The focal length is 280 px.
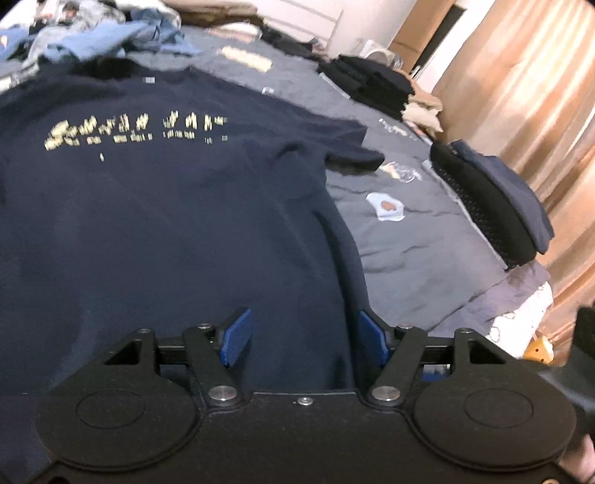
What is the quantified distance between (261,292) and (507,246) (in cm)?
52.3

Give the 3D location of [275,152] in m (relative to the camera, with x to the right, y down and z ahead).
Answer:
(-0.038, -0.114, 0.325)

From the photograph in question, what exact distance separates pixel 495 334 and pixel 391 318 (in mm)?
247

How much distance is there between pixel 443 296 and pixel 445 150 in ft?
1.304

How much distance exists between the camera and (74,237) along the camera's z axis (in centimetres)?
14.9

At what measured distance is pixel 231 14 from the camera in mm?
1020

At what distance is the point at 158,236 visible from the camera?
19.0 cm

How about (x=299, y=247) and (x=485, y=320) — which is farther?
(x=485, y=320)

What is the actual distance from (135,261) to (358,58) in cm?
104.2

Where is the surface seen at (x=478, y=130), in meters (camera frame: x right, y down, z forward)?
(1.009, -0.675, 1.309)

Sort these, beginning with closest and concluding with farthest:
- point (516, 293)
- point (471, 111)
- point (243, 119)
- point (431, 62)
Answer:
1. point (243, 119)
2. point (516, 293)
3. point (471, 111)
4. point (431, 62)

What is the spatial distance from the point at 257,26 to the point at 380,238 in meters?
1.524

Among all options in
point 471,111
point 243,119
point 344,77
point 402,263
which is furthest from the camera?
point 471,111

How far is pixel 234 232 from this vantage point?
227 millimetres

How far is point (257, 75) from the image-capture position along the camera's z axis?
2.062 ft

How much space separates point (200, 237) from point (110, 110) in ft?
0.817

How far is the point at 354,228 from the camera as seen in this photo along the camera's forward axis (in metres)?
0.320

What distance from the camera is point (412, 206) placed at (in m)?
0.428

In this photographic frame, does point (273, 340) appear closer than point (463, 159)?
Yes

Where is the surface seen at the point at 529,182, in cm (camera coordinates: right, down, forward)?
(115.9, -32.8, 107.2)

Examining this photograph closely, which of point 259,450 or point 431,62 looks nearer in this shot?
point 259,450

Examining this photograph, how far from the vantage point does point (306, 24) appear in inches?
55.67

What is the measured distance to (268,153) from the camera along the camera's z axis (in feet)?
1.048
